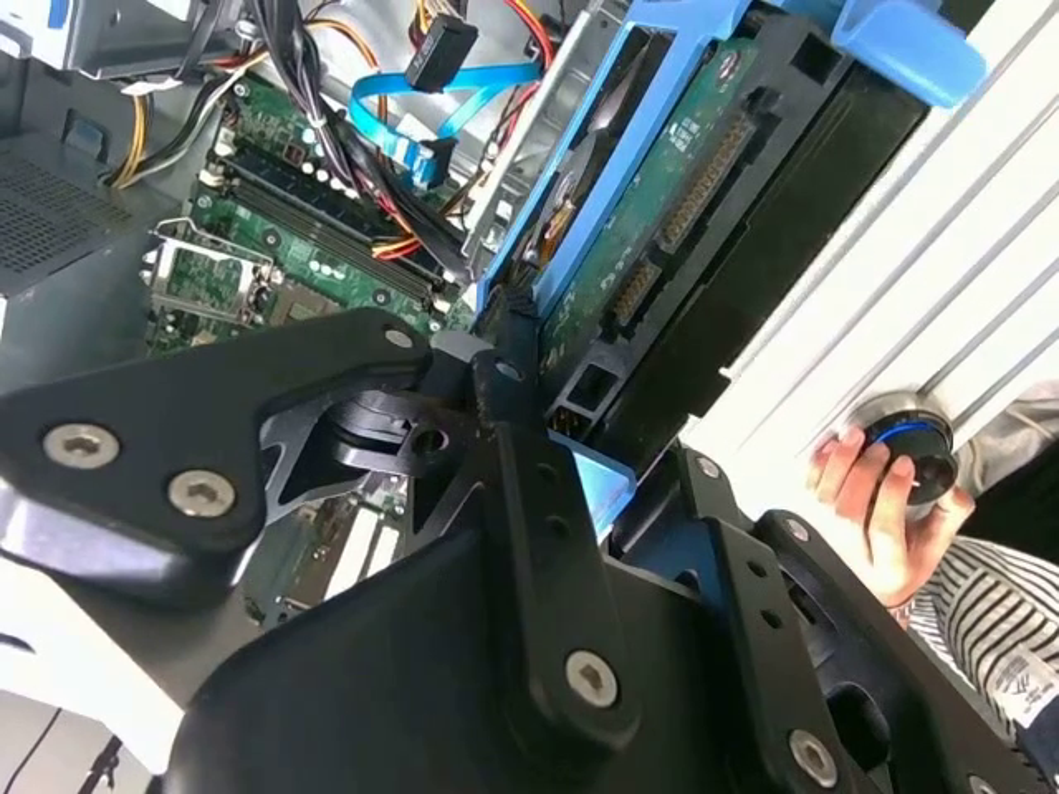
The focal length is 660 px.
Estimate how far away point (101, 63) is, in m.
0.241
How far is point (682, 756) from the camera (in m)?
0.066
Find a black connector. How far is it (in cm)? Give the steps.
Location: (447, 45)
Opposite edges: (421, 45), (461, 66)
Apparent size = √((461 − 421)² + (66 − 45)²) = 45 px
Actual size ≈ 1.4 cm
Depth = focal length × actual size / apparent size = 660 × 1.4 / 45 = 20.5 cm
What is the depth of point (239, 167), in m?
0.358
